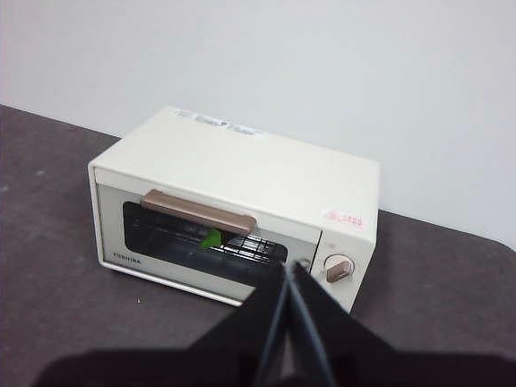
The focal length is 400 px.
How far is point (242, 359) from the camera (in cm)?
6.1
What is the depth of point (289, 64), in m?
0.76
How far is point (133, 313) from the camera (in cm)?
55.5
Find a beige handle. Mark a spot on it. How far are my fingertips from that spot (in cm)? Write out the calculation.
Where the fingertips would meet: pixel (289, 272), depth ≈ 13.4 cm
Beige handle: pixel (240, 224), depth ≈ 45.8 cm
Forward = object depth - fingertip depth = 45.8 - 13.4 = 32.4 cm
Right of the fingertips ≈ -5.6 cm
Down from the fingertips ≈ 0.9 cm
Total distance = √(forward² + right² + down²) = √(32.4² + (-5.6)² + 0.9²) = 32.9 cm
